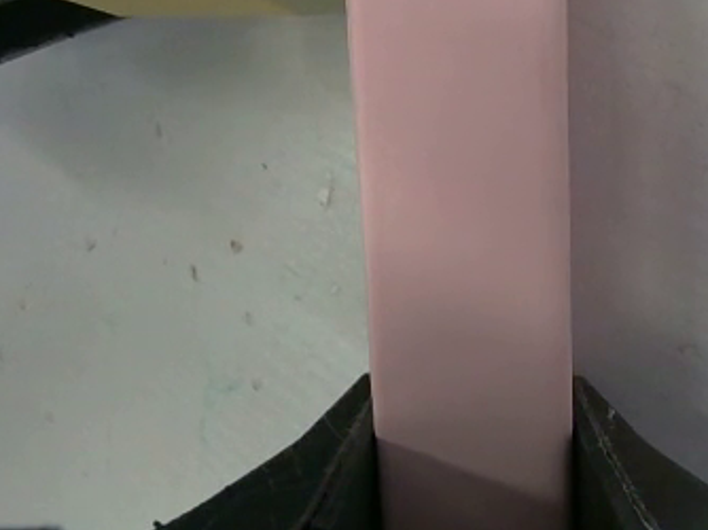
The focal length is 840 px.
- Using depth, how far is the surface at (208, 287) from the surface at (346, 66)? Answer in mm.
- About 63 mm
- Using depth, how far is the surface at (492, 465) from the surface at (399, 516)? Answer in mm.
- About 15 mm
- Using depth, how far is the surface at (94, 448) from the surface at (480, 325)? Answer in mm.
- About 161 mm
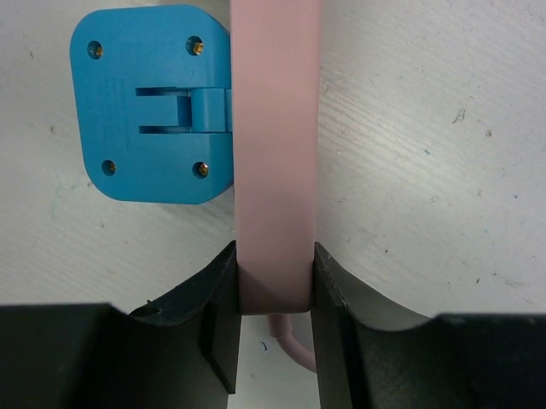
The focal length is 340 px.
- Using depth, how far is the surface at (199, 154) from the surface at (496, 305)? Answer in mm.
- About 153 mm
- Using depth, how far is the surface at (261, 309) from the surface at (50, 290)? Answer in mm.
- About 118 mm
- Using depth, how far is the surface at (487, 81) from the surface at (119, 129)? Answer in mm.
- About 150 mm
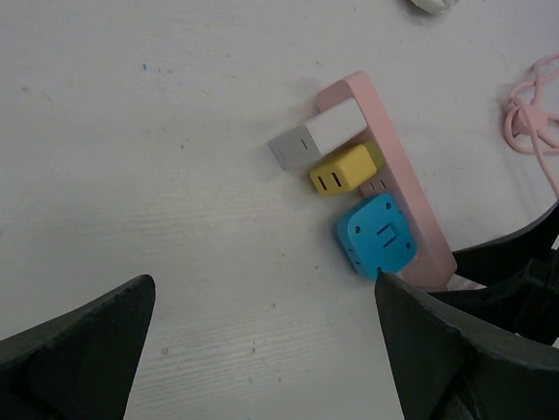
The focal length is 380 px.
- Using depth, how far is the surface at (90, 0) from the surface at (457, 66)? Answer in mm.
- About 398 mm
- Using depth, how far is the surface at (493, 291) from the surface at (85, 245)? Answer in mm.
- About 275 mm
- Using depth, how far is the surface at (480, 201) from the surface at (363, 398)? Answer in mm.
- About 262 mm
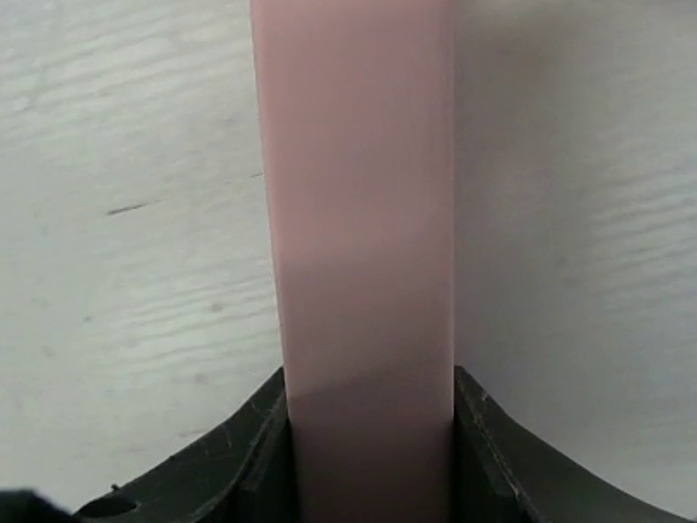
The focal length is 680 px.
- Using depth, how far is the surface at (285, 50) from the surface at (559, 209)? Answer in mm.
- About 64 mm
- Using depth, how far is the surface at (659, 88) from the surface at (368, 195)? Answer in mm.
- About 61 mm
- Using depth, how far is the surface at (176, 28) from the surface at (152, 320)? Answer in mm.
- About 66 mm
